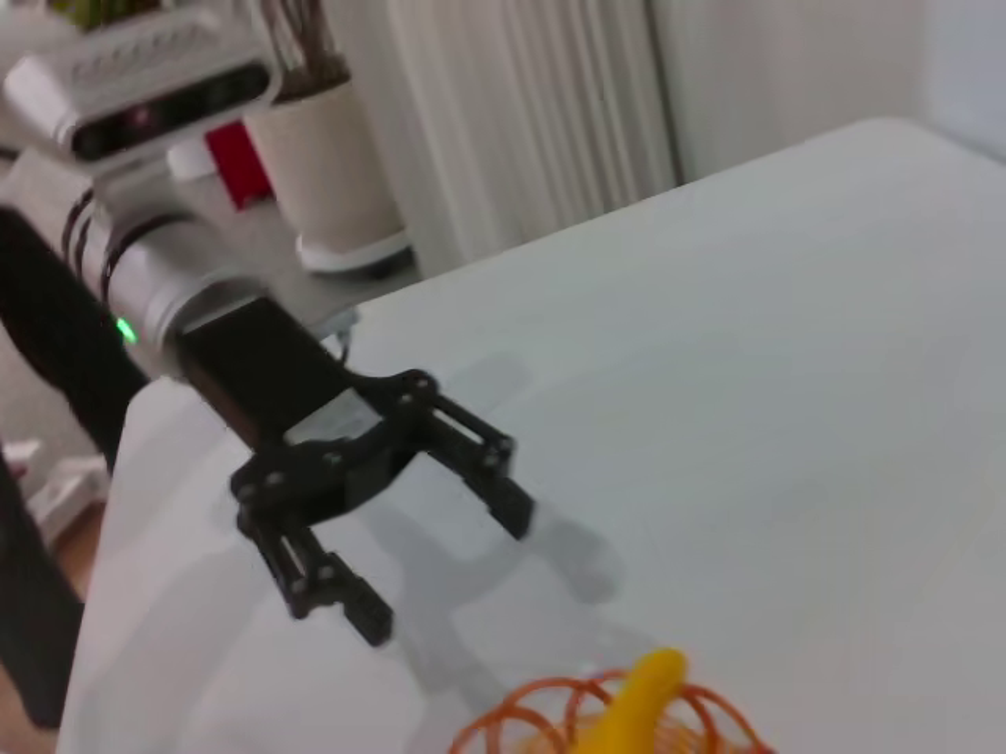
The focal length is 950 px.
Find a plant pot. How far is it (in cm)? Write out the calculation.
Pixel: (316, 148)
Endpoints: (298, 100), (363, 265)
Size in pixels = √((363 - 298)² + (265 - 100)²) = 177 px
Physical size ≈ 42.9 cm
Depth = focal length × physical size / size in pixels = 950 × 42.9 / 177 = 230.3 cm
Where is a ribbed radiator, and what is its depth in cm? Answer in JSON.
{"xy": [519, 117], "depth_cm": 166.1}
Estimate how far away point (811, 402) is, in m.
0.47
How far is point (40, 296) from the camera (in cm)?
122.9
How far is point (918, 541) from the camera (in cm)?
38.3
